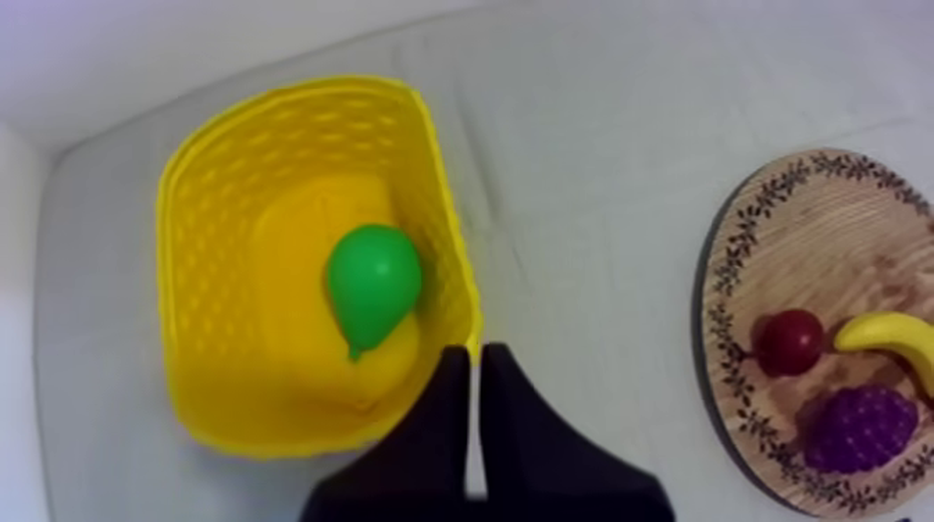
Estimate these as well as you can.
Question: Suppose the robot's fingers can barely span the yellow basket at 313,164. Would they span the smooth green toy pear?
Answer: yes

Question: Lit by the same flash from equal distance, which of the smooth green toy pear or the yellow basket at 313,164 would block more of the light?
Answer: the yellow basket

